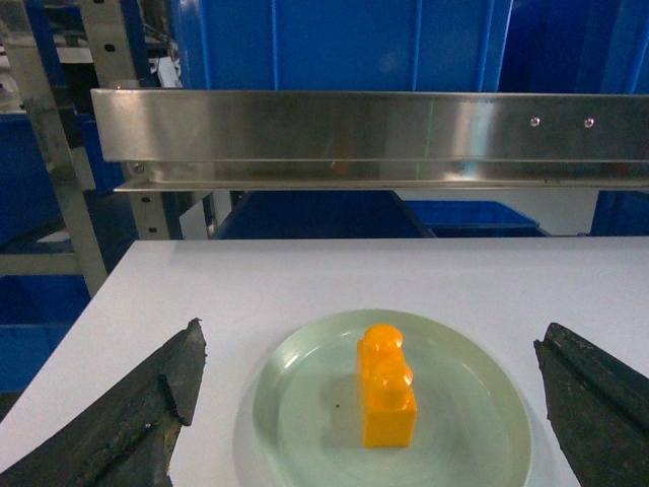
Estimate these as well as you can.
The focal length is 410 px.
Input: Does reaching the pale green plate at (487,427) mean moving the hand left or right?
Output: right
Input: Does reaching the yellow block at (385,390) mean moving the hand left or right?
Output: right
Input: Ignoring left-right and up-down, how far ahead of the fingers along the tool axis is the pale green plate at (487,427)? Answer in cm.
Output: 10.2
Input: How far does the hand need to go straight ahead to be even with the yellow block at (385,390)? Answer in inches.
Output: 3.7
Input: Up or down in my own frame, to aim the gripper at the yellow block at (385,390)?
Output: down
